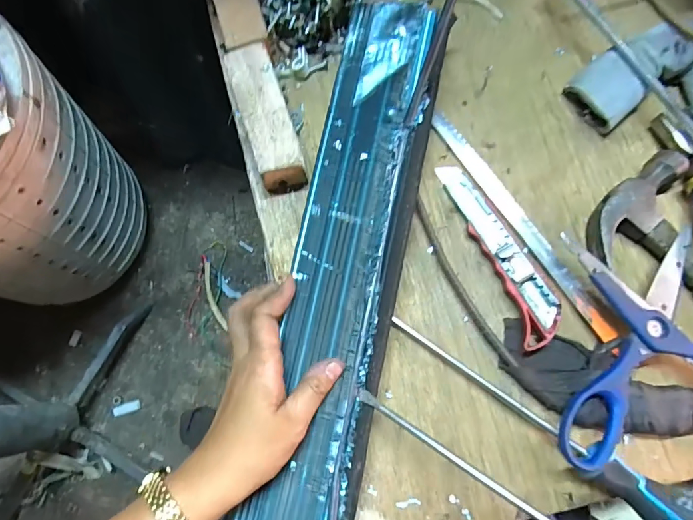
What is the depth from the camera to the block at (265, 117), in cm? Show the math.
Edges: (241, 47), (290, 189)
True size across the line of sight ≈ 13.2 cm
Size in pixels = sqrt((290 - 241)^2 + (189 - 47)^2) = 150 px
Focal length ≈ 430 px
Depth = focal length * true size / size in pixels = 430 * 13.2 / 150 = 37.8 cm
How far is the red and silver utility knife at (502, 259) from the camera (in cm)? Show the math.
Edges: (457, 166), (547, 343)
True size across the line of sight ≈ 15.7 cm
Size in pixels = sqrt((547 - 457)^2 + (343 - 166)^2) = 199 px
Depth = focal length * true size / size in pixels = 430 * 15.7 / 199 = 33.9 cm
